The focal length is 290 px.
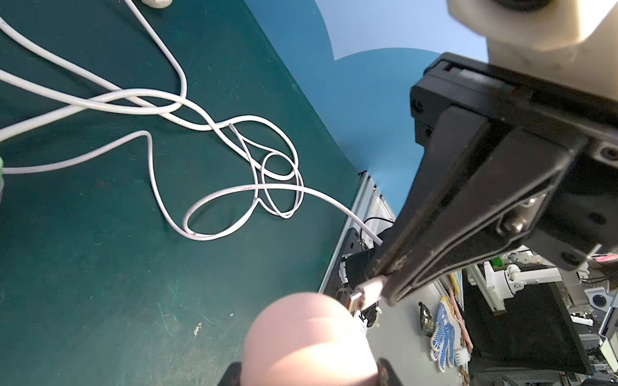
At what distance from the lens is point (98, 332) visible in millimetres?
227

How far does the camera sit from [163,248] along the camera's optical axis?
0.288 metres

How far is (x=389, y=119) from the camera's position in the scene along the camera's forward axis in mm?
629

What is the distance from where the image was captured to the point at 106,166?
0.902 feet

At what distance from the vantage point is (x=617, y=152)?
0.108m

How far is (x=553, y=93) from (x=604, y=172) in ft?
0.123

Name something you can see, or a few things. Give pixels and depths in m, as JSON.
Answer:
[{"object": "pink headset case", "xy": [310, 361], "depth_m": 0.074}]

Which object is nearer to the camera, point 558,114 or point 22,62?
point 558,114

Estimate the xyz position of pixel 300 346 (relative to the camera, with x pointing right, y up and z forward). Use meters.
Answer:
(-0.002, -0.038, 0.074)

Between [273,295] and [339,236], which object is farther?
[339,236]

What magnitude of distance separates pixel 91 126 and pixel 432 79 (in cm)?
30.2

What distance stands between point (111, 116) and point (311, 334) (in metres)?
0.318

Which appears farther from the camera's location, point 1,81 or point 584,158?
point 1,81

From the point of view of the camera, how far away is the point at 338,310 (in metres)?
0.089

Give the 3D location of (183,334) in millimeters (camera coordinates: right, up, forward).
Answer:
(-122, -129, 275)

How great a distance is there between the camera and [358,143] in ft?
2.215

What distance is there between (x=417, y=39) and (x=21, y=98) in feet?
1.866

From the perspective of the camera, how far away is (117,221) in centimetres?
26.6
